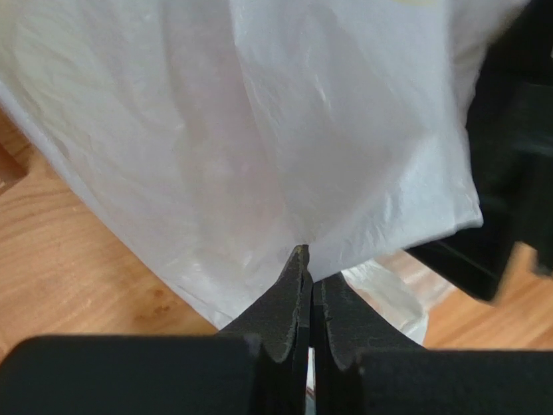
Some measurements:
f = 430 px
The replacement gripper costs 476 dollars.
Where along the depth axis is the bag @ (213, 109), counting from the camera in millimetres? 238 millimetres, roughly.
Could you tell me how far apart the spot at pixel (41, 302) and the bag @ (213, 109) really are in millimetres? The distance is about 149 millimetres.
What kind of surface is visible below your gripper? It is a light brown surface with a wood grain.
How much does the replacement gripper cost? 476 dollars
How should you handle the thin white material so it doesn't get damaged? Pull gently to avoid tearing it
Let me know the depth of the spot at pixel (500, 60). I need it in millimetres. 168 millimetres or so.
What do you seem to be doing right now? Gripping thin white plastic
